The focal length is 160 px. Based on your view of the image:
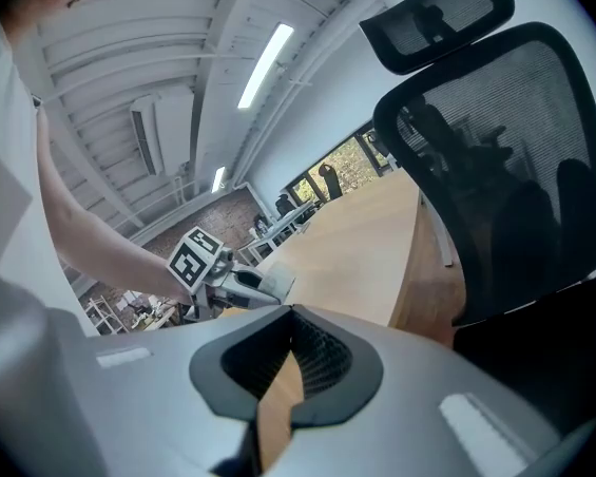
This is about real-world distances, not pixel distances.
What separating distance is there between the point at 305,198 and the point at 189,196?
3.142 meters

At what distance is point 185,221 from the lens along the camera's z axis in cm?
373.6

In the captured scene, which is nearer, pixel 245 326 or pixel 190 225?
pixel 245 326

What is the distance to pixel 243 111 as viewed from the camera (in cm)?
235.2

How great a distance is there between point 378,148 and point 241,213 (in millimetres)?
4020

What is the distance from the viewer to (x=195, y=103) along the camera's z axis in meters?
1.349

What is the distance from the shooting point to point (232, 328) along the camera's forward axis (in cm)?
7.3

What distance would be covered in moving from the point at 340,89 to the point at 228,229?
13.993ft

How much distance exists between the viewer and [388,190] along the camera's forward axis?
2.075 feet

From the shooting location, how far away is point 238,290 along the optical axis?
22.7 centimetres

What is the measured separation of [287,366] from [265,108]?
370.2cm

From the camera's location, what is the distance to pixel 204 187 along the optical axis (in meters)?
3.978

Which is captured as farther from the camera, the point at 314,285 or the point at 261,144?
the point at 261,144

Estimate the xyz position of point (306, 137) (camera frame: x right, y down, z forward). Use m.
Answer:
(0.187, -2.082, 2.942)

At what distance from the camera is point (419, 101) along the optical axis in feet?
0.609

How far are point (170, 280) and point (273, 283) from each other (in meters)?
0.174

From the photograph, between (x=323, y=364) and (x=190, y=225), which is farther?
(x=190, y=225)

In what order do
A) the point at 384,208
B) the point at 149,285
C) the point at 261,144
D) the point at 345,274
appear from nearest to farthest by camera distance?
the point at 149,285
the point at 345,274
the point at 384,208
the point at 261,144

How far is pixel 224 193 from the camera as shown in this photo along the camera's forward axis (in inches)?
169.38

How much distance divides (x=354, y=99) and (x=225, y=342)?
311.9 cm

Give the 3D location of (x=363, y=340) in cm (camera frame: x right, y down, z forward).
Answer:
(3.1, 4.8, 6.6)

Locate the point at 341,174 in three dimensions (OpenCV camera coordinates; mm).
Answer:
(920, -1338, 3154)

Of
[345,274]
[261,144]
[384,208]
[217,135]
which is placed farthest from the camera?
[261,144]
